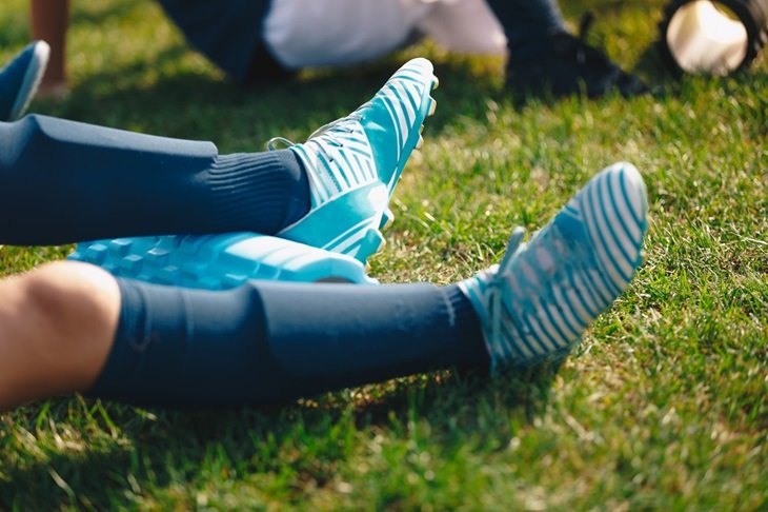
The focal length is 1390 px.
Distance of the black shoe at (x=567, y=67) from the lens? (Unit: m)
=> 2.07 m
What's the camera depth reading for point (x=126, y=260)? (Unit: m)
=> 1.39 m
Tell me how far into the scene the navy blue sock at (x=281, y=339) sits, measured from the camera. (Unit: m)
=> 1.23 m
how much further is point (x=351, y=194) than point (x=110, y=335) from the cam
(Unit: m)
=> 0.23 m
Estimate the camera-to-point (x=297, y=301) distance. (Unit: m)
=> 1.25 m
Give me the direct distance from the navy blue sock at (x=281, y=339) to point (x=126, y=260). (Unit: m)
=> 0.24 m
